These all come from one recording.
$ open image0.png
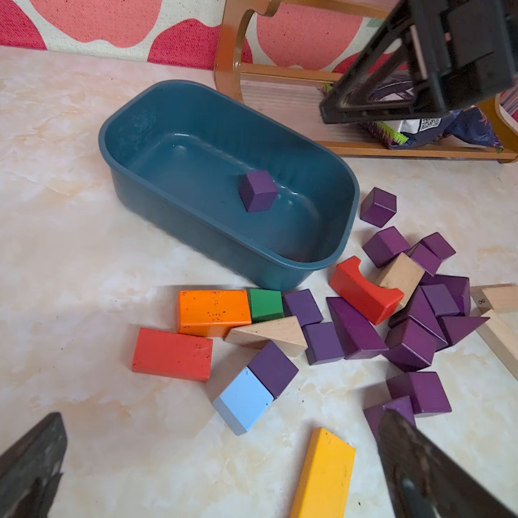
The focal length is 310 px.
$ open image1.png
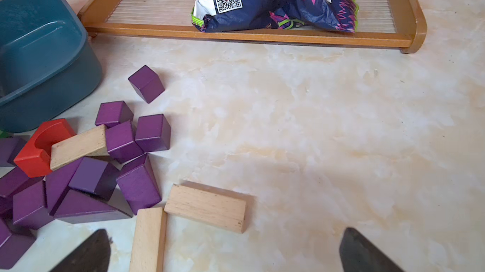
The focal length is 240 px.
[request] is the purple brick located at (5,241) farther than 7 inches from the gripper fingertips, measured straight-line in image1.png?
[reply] yes
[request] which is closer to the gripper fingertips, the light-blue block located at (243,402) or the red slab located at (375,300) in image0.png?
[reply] the light-blue block
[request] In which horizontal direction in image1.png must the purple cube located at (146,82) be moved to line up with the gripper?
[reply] right
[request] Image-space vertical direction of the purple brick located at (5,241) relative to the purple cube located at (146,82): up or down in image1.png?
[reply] down
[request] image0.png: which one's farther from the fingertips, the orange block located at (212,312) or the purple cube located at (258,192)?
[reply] the purple cube
